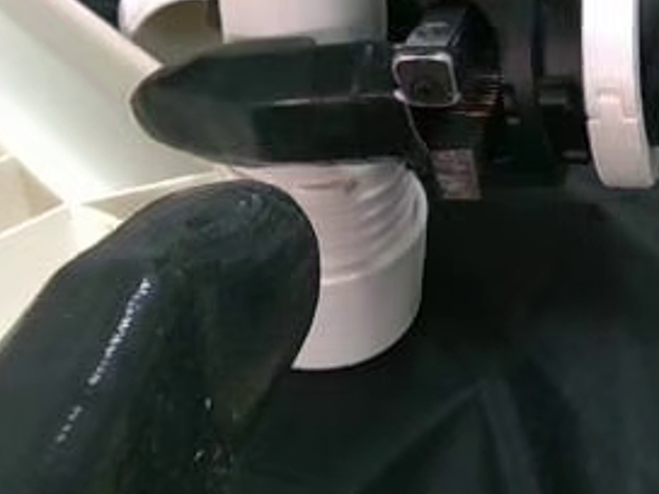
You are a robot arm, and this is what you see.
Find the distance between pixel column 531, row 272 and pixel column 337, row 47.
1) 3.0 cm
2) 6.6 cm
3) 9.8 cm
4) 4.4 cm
3
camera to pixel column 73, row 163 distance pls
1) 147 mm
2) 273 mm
2
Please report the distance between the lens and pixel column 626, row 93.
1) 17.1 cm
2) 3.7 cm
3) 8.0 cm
1
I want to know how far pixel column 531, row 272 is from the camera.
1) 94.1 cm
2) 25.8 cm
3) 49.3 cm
2
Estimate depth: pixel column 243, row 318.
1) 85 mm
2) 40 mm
1
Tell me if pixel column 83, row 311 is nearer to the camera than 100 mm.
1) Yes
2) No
1
